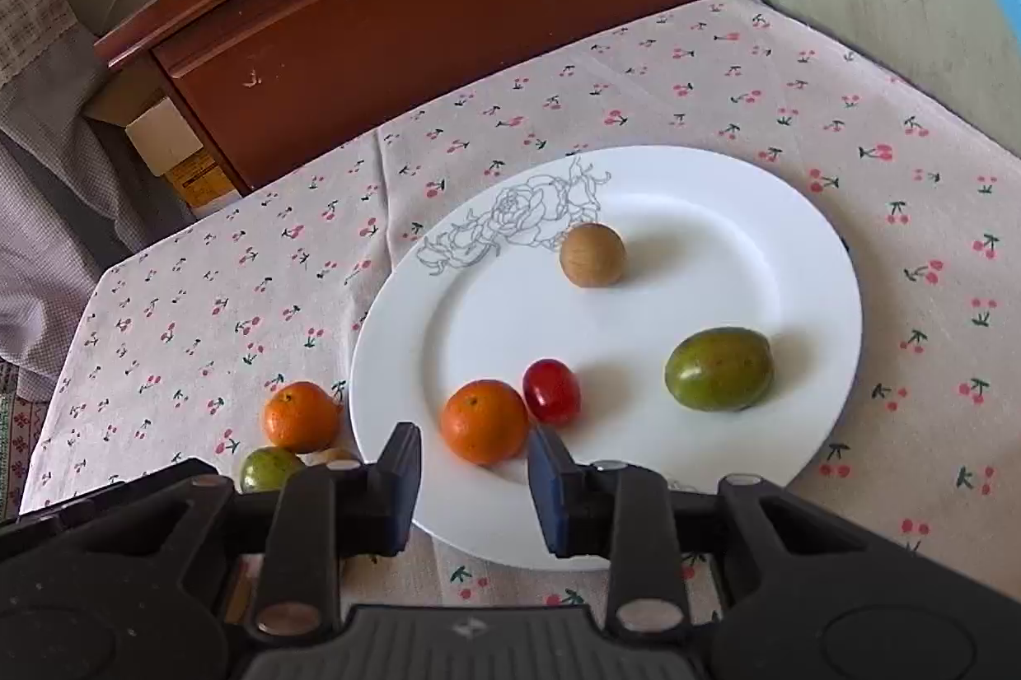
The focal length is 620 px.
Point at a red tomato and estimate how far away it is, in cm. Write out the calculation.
Location: (551, 393)
Edges: (541, 360), (562, 425)
Size in the image = sqrt((562 - 541)^2 + (425 - 360)^2) = 68 px
Real size ≈ 2.4 cm
Distance from the camera = focal length * real size / size in the image = 620 * 2.4 / 68 = 21.9 cm
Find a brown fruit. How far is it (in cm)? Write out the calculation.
Location: (592, 255)
Edges: (559, 255), (625, 255)
Size in the image = 625 - 559 = 66 px
Real size ≈ 2.6 cm
Distance from the camera = focal length * real size / size in the image = 620 * 2.6 / 66 = 24.4 cm
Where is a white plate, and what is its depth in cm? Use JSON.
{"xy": [725, 244], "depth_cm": 23.8}
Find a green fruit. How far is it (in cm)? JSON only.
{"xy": [716, 366], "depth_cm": 17.8}
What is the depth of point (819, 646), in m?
0.047
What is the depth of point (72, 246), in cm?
54.0
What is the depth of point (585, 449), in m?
0.203
